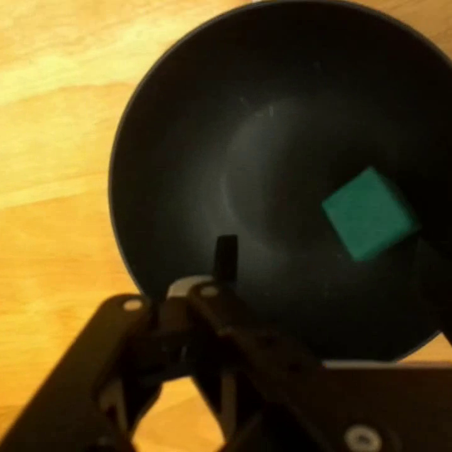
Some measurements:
> Where would you grab the green block at <370, 215>, its right or left side, to pull it in toward the middle of the image?
left
> Which way should the camera turn, right or left, for the green block at <370, 215> to leave the frame before whatever is at the centre of the current view does?
left
